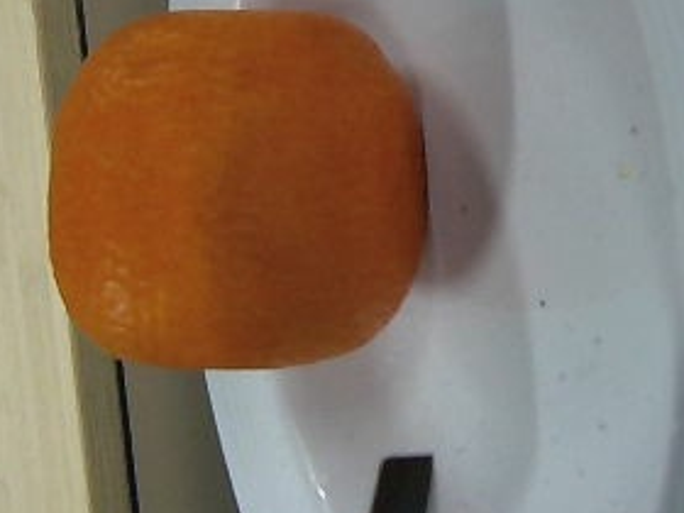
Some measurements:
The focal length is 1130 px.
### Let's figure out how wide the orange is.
66mm

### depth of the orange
185mm

